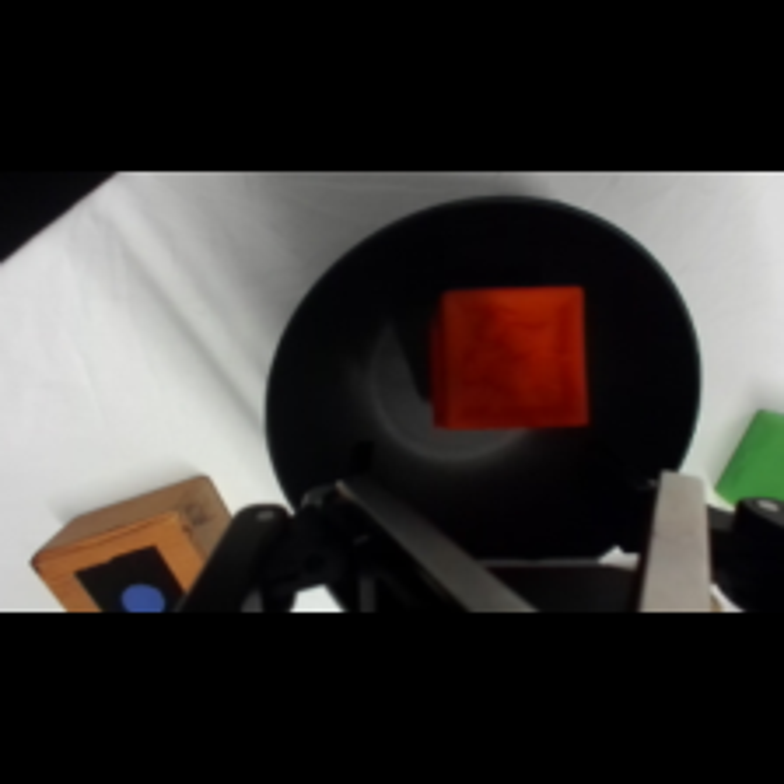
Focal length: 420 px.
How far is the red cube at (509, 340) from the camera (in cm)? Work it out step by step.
Real span ≈ 5.1 cm
Edge pixels: (509, 288), (509, 428)
Span in the image = 428 − 288 = 140 px
Depth = focal length × real span / span in the image = 420 × 5.1 / 140 = 15.3 cm
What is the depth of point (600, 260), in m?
0.162
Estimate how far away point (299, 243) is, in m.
0.204
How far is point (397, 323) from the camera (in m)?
0.213
